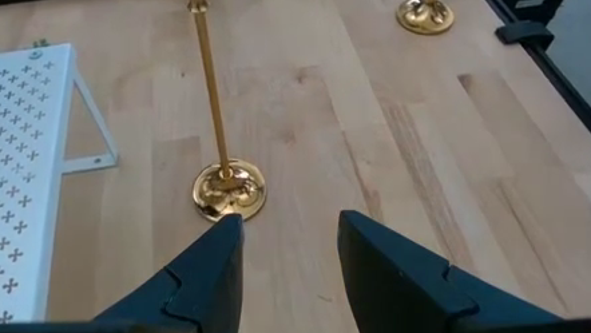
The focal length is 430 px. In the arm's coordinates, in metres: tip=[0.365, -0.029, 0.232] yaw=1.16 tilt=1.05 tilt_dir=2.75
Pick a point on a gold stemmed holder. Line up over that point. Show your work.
Gold stemmed holder: at (230, 189)
Where the gripper would land: below the image
Error right in the image ≈ -0.034 m
Error up in the image ≈ 0.162 m
Image right, in the arm's axes = (cos(yaw), sin(yaw)) = (cos(1.16), sin(1.16)) = (0.399, 0.917)
Image up, in the arm's axes = (-sin(yaw), cos(yaw)) = (-0.917, 0.399)
Move = error right × image right + error up × image up = -0.034 × (0.399, 0.917) + 0.162 × (-0.917, 0.399) = (-0.162, 0.033) m
Goal = tip + move = (0.365, -0.029) + (-0.162, 0.033) = (0.203, 0.004) m
Length of the move = √((-0.162)² + 0.033²) = 0.165 m
Lined up to begin with (within 0.02 m)? 0.165 ≥ 0.02, so no
